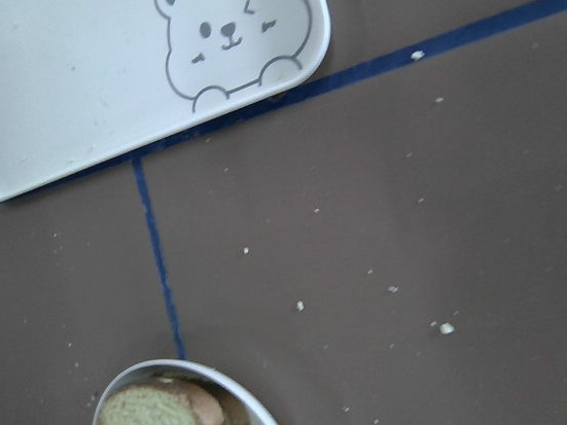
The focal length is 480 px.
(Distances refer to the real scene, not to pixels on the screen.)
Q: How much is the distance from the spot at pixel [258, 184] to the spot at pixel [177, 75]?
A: 10.1 centimetres
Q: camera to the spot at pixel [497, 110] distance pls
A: 25.9 centimetres
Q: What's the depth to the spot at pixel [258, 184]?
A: 33.2 centimetres
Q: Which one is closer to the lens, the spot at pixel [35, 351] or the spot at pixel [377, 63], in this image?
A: The spot at pixel [377, 63]
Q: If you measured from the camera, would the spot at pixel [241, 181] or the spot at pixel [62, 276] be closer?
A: The spot at pixel [241, 181]
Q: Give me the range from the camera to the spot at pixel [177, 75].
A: 34.6 centimetres
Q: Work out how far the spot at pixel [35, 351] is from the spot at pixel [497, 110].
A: 45.9 centimetres
